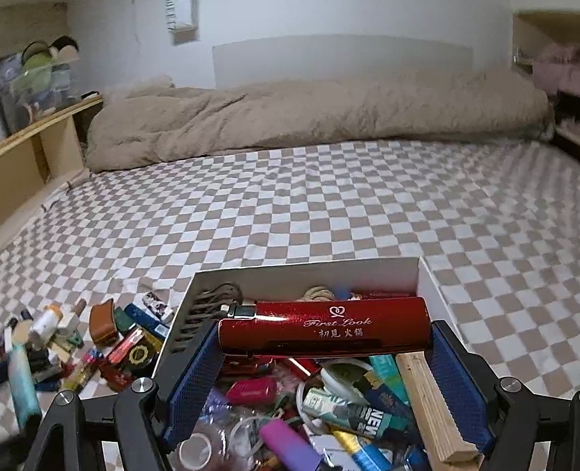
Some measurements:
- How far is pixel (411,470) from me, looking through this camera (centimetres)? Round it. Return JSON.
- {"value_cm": 14}
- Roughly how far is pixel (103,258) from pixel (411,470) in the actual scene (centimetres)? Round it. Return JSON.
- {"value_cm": 69}
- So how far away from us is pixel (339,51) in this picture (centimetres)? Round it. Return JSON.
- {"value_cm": 107}
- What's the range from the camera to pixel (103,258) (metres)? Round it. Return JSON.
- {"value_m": 0.60}
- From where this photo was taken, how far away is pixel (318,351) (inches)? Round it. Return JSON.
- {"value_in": 4}
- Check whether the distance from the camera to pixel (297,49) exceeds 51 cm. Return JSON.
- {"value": true}
